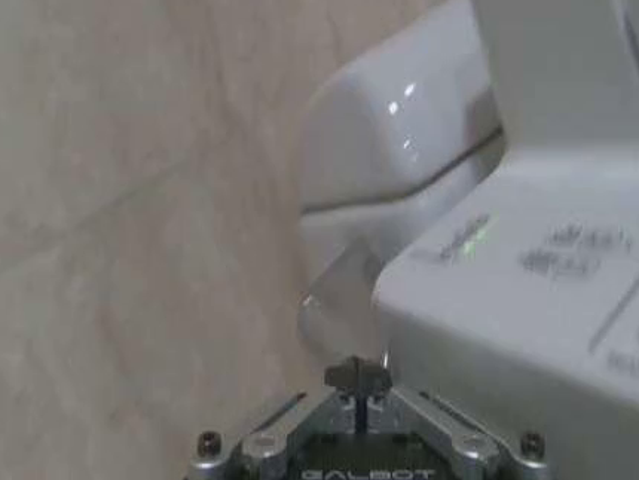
### Estimate the camera's range to pixel (x=537, y=55). Give it in cm. Round it. Answer in a sentence.
I'd say 20 centimetres.

### Estimate the camera's range to pixel (x=593, y=110). Give it in cm. Round it. Answer in a sentence.
I'd say 19 centimetres.

### Estimate the camera's range to pixel (x=459, y=476). Give it in cm. Round it. Answer in a sentence.
I'd say 12 centimetres.

